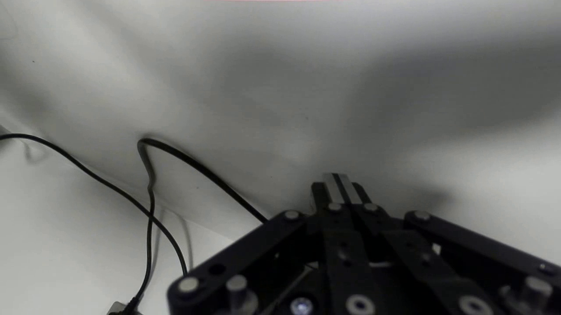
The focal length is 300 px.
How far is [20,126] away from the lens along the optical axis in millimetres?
489

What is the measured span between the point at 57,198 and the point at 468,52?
67.7cm

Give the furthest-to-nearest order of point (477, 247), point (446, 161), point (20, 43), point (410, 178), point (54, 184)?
point (54, 184) → point (20, 43) → point (410, 178) → point (446, 161) → point (477, 247)

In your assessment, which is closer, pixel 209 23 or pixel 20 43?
pixel 209 23

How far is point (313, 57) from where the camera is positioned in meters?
0.138

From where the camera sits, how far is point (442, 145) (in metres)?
0.149

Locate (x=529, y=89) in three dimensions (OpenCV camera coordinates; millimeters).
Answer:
(93, -25, 110)

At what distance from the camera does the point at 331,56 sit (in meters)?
0.133

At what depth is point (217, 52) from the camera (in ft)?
0.528

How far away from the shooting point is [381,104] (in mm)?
144

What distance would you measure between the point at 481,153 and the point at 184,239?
19.86 inches

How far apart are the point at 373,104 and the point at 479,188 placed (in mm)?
79

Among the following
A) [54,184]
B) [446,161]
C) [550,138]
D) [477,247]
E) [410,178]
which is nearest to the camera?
[477,247]

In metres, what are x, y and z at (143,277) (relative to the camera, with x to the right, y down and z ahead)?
(-0.225, 0.206, 0.511)

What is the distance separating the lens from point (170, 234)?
500 millimetres

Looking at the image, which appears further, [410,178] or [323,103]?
[410,178]

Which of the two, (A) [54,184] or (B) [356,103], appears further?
(A) [54,184]

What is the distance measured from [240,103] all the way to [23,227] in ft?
1.891

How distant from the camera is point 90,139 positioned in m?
0.389

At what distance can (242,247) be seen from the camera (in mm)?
101

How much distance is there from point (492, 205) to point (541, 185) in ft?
0.099

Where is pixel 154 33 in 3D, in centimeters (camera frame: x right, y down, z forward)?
(-6.8, -7.0, 16.9)

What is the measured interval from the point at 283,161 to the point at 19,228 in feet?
1.879
